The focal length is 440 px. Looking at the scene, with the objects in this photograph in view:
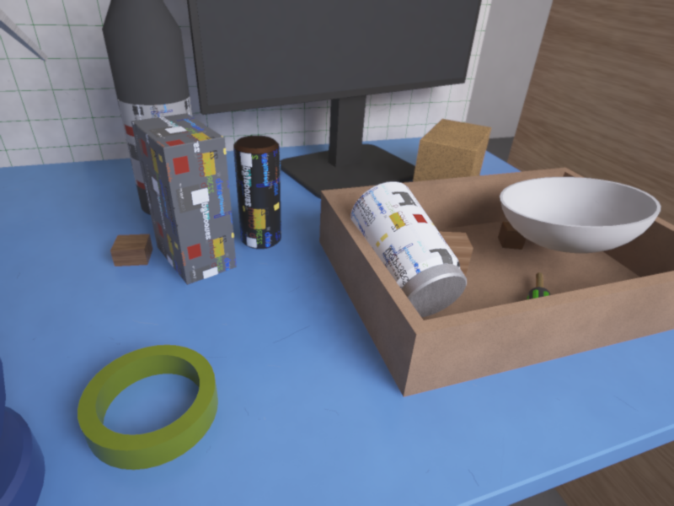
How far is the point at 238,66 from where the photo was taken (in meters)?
0.581

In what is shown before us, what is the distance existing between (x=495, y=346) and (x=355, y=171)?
17.83 inches

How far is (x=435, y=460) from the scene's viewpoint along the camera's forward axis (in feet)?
1.092

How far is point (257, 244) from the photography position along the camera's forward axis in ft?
1.812

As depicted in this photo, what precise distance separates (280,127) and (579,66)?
61.3cm

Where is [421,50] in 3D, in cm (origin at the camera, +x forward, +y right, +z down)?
(73.9, 14.3, -34.3)

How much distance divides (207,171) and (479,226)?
39.2cm

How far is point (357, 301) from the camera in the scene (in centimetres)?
46.4

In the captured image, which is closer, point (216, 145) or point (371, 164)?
point (216, 145)

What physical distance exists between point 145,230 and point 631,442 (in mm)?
576

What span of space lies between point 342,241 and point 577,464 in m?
0.292

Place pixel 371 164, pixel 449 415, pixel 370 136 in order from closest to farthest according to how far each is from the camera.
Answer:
pixel 449 415 → pixel 371 164 → pixel 370 136

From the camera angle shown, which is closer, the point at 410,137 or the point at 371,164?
the point at 371,164

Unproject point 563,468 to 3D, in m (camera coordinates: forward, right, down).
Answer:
(0.334, 0.173, 0.165)

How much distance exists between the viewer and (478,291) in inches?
19.93

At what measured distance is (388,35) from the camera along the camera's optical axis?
0.689 meters

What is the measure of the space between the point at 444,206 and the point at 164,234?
1.188ft

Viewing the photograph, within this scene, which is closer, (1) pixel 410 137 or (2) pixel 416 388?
(2) pixel 416 388

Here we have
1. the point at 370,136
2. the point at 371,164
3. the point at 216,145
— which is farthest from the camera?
the point at 370,136

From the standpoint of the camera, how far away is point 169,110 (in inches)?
21.44

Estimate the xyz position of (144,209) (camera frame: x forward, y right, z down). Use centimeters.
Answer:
(62.1, -27.4, -6.2)

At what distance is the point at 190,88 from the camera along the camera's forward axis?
2.485 ft

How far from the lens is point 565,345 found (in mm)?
419
